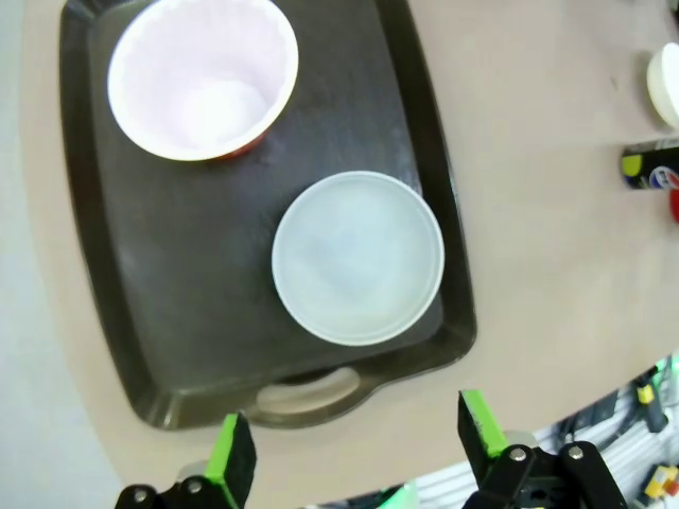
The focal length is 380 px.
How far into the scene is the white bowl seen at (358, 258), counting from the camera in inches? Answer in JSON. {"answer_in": 11.0}
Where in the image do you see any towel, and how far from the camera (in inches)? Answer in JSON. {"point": null, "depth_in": null}
